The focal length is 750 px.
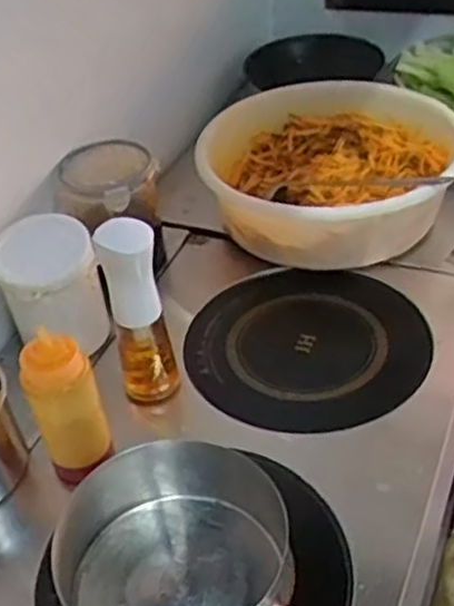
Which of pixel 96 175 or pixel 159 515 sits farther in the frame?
pixel 96 175

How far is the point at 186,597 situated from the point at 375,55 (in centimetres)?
119.4

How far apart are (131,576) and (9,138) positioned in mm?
1076

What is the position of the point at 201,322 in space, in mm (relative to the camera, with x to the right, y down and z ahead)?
(-34, 27, 1003)

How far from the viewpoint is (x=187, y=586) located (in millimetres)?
677

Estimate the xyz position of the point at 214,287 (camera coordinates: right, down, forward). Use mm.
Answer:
(-20, -23, 1168)

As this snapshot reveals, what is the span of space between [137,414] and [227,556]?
0.272m

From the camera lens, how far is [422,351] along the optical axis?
988 millimetres

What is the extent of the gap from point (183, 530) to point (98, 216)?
46.3 centimetres

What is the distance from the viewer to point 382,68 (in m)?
1.482

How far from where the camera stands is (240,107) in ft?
4.119

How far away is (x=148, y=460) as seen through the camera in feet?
2.307

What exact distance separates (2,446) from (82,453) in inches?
3.61

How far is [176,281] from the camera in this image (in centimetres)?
116.2

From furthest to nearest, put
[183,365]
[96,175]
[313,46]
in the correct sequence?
1. [313,46]
2. [96,175]
3. [183,365]

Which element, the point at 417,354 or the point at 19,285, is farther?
the point at 417,354

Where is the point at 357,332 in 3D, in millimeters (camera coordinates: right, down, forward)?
(165, 38, 954)

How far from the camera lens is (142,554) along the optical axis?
70.9 centimetres

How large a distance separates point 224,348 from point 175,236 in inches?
10.86

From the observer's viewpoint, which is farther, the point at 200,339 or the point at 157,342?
the point at 200,339

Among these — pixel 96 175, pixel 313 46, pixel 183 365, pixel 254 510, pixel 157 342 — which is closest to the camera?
pixel 254 510

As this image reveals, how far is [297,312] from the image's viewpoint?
0.959m

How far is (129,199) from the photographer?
1003mm
